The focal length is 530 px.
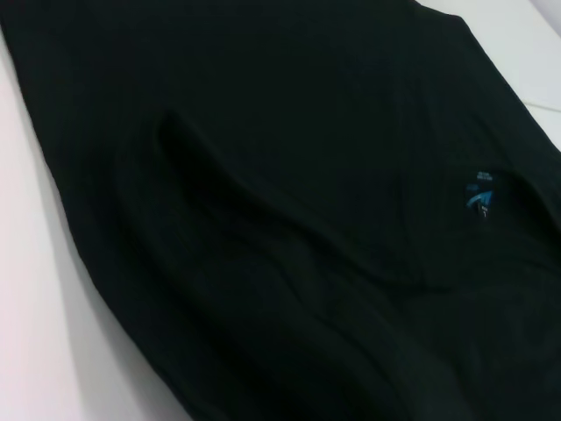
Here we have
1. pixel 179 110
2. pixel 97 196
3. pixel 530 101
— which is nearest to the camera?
pixel 97 196

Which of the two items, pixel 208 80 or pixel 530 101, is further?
pixel 530 101

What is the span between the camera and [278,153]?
0.306m

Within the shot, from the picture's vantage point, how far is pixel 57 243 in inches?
7.91

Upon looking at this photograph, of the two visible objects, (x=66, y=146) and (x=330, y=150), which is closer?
(x=66, y=146)

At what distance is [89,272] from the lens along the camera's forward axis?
20.1 centimetres

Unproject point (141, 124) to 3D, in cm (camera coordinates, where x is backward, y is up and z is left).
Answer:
(-25.7, 4.3, 6.4)

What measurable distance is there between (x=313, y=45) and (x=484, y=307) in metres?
0.220

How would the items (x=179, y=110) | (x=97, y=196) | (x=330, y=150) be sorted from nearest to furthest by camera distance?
(x=97, y=196) < (x=179, y=110) < (x=330, y=150)

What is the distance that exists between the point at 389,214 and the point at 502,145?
205 millimetres

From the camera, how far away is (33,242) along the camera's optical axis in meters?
0.196

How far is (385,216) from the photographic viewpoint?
0.325 meters

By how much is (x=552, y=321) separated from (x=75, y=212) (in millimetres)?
300

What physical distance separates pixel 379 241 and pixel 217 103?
0.120m

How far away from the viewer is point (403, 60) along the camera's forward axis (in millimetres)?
469

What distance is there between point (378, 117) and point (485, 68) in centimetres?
24.4

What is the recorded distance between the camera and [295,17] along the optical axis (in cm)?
40.9

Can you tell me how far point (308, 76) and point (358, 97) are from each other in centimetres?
4.4

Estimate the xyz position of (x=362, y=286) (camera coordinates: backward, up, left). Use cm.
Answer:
(-27.7, -3.8, -4.6)

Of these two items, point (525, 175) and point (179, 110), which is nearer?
point (179, 110)

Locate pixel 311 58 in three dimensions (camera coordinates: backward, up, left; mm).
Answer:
(-386, 112, -27)

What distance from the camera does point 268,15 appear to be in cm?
38.8

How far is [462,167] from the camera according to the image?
41.0cm
